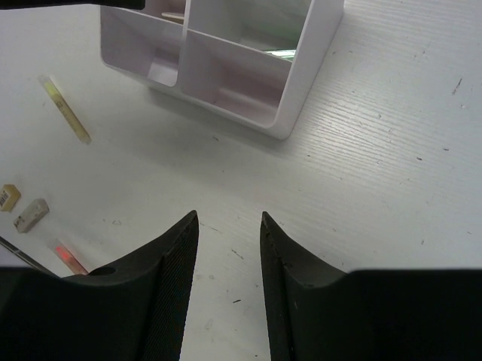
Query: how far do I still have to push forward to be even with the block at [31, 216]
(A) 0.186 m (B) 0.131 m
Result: (B) 0.131 m
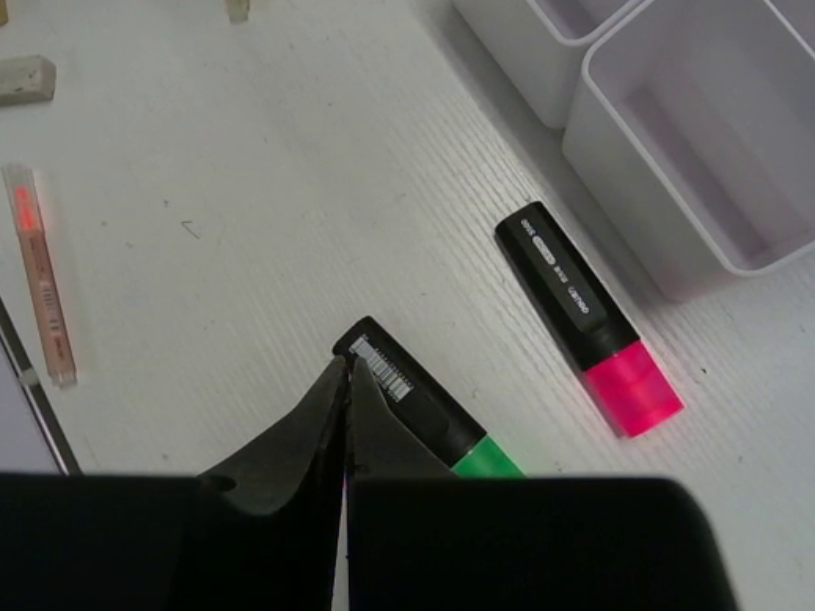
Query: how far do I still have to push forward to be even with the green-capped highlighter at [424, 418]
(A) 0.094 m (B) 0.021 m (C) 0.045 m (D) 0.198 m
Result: (C) 0.045 m
